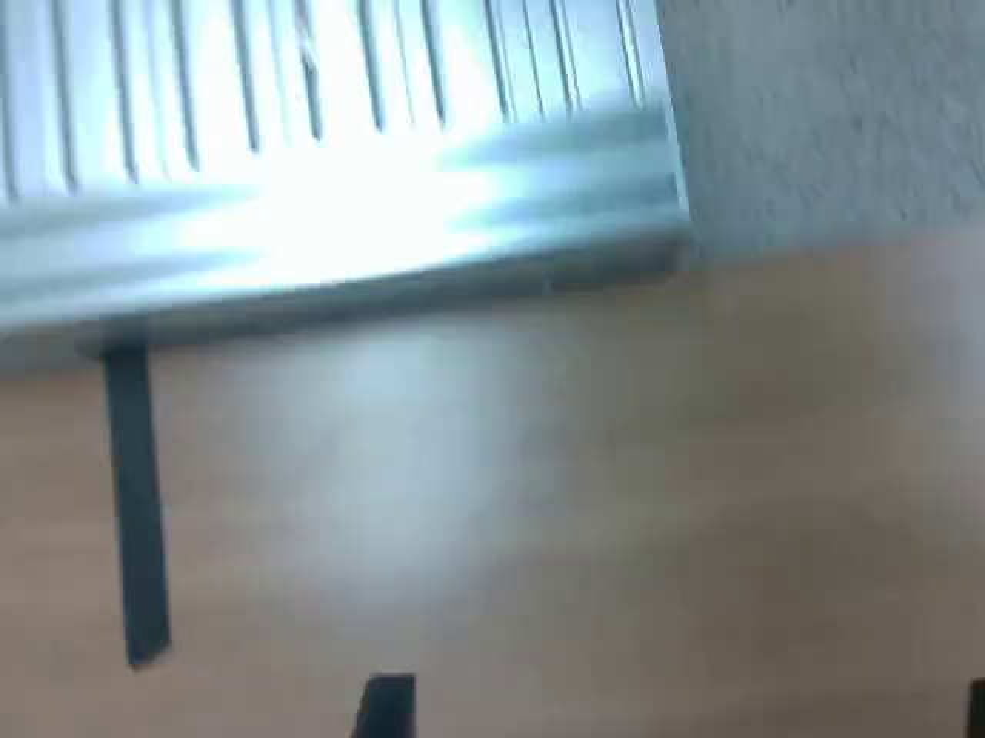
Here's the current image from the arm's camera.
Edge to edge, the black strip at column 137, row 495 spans 22 mm.
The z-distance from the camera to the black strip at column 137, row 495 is 487 mm.
